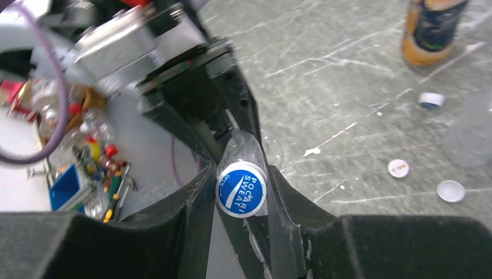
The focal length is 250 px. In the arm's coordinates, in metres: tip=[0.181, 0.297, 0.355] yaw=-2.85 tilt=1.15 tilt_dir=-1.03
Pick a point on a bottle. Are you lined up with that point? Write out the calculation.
Bottle: at (434, 14)
Spot straight below the gripper: (344, 184)
Gap right in the image ≈ 0.138 m
Gap up in the image ≈ 0.182 m
Image right, in the arm's axes = (cos(yaw), sin(yaw)) = (cos(-2.85), sin(-2.85)) = (-0.958, -0.287)
Image up, in the arm's axes = (-sin(yaw), cos(yaw)) = (0.287, -0.958)
Move = gap right × image right + gap up × image up = 0.138 × (-0.958, -0.287) + 0.182 × (0.287, -0.958) = (-0.080, -0.214) m
New position = tip + move = (0.181, 0.297) + (-0.080, -0.214) = (0.101, 0.083) m
Distance to move = √((-0.080)² + (-0.214)²) = 0.228 m
Lined up (within 0.02 m)? 0.228 ≥ 0.02, so no
